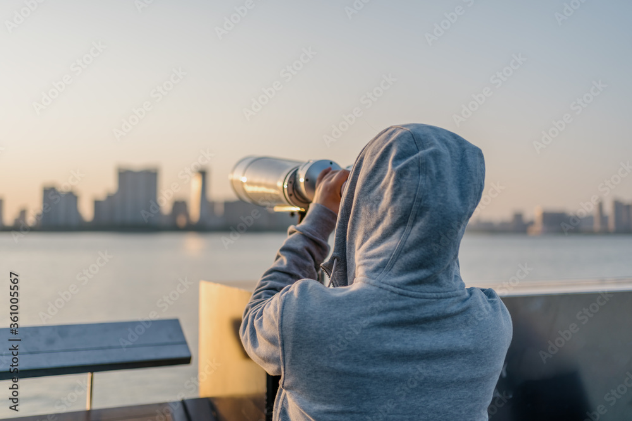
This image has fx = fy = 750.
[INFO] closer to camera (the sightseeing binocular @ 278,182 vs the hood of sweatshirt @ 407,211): the hood of sweatshirt
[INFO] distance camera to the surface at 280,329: 1.26 metres
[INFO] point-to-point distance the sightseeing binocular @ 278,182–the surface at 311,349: 0.63 metres
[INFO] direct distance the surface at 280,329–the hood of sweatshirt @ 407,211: 0.29 metres
